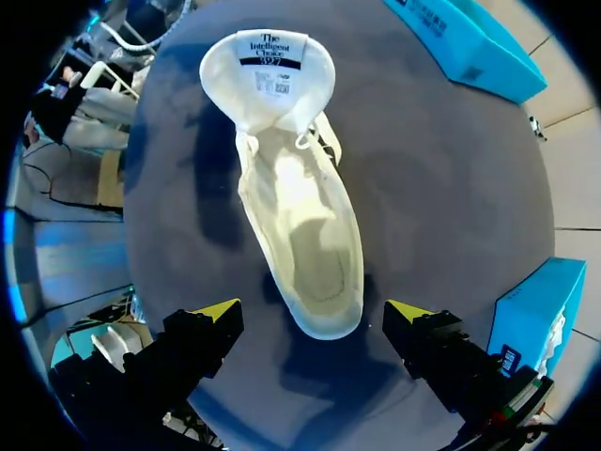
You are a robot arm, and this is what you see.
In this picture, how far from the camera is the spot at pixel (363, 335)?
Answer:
23.1 centimetres
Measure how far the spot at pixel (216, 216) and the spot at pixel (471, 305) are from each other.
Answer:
40.4 centimetres
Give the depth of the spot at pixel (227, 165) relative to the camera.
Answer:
23.3 centimetres
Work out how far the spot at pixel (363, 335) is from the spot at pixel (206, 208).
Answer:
27.0 centimetres
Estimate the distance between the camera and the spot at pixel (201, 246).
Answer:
23.6 centimetres
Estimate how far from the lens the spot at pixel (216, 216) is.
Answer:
23.4 centimetres
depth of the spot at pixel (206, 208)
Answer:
23.5 centimetres
